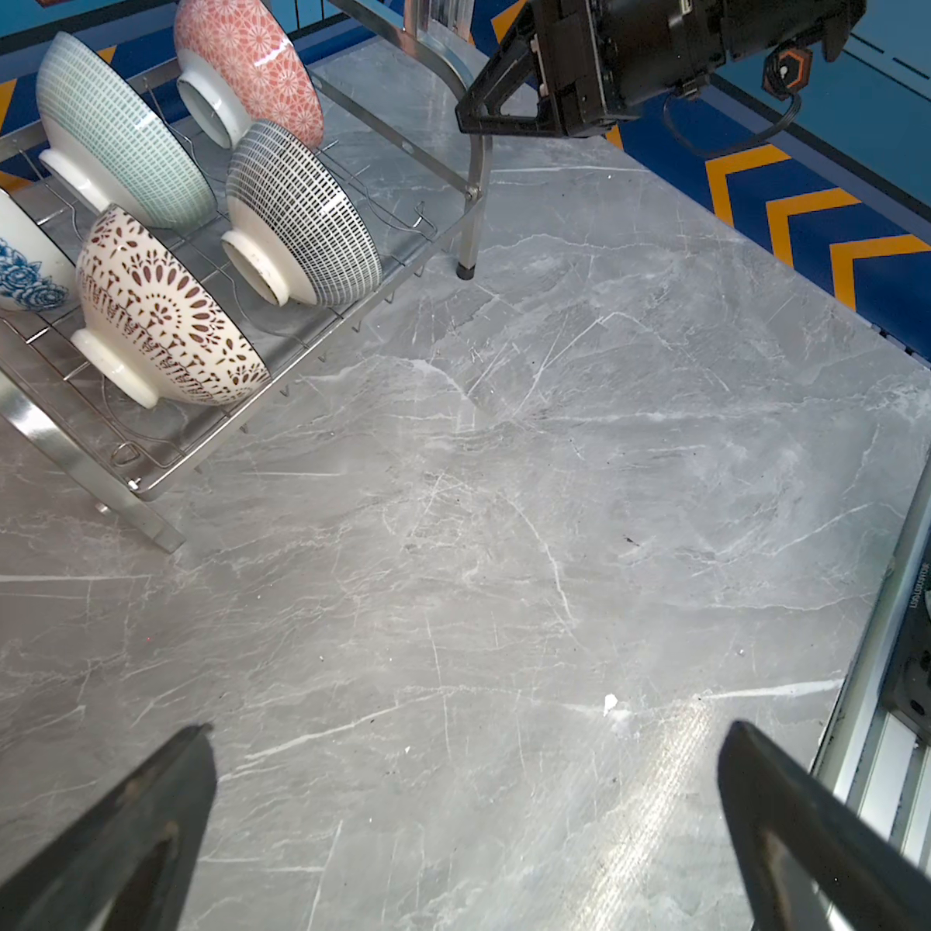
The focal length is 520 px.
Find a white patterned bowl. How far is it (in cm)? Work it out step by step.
Position in the image: (158, 334)
Endpoints: (106, 375), (198, 283)
Apparent size = sqrt((198 - 106)**2 + (375 - 283)**2) = 130 px
Actual size ~ 6.5 cm
Depth = focal length * actual size / apparent size = 520 * 6.5 / 130 = 26.0 cm
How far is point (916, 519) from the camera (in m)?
0.433
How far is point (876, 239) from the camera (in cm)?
55.6
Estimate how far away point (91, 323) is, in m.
0.259
